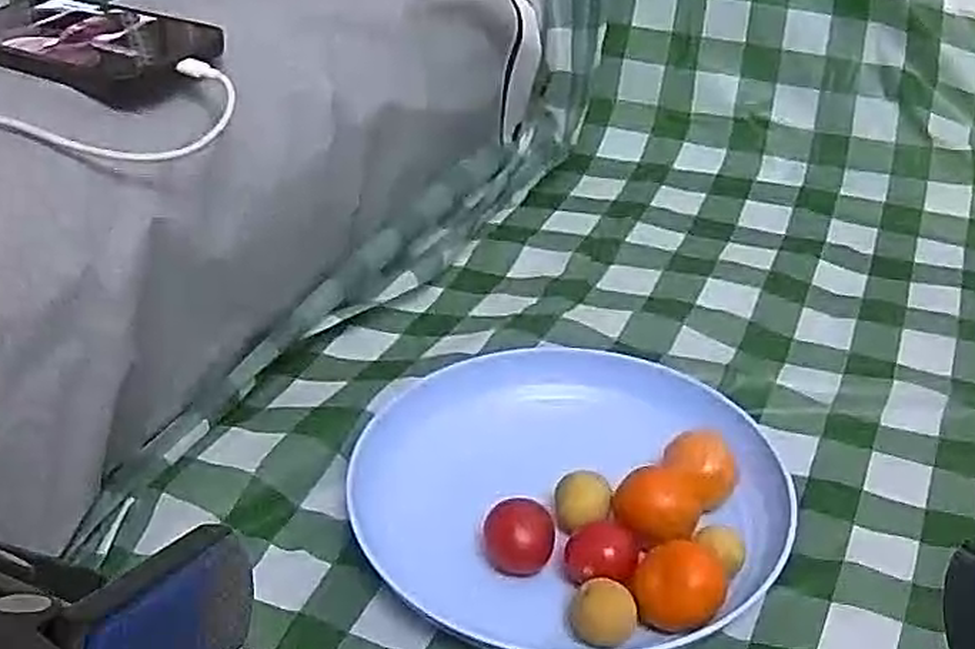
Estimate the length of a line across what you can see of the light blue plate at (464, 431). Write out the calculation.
Actual size ≈ 19.7 cm
Edges: (346, 507), (798, 507)
Size in the image = 798 − 346 = 452 px
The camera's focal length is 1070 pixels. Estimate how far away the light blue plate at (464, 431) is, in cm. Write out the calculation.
Distance from the camera = focal length × actual size ÷ size in the image = 1070 × 19.7 ÷ 452 = 46.6 cm
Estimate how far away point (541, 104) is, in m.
0.76
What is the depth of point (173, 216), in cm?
46.0
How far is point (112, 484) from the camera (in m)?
0.45
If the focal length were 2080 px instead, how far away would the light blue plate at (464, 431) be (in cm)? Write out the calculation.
Distance from the camera = focal length × actual size ÷ size in the image = 2080 × 19.7 ÷ 452 = 90.7 cm
